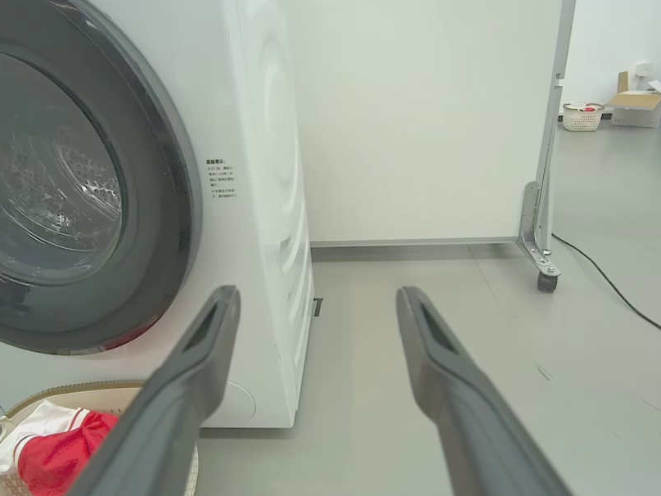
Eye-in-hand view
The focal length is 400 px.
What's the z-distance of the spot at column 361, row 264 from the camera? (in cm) Roughly 120.6 cm
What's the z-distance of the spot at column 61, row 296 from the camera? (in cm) Roughly 48.2 cm
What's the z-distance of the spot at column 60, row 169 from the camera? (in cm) Roughly 46.5 cm
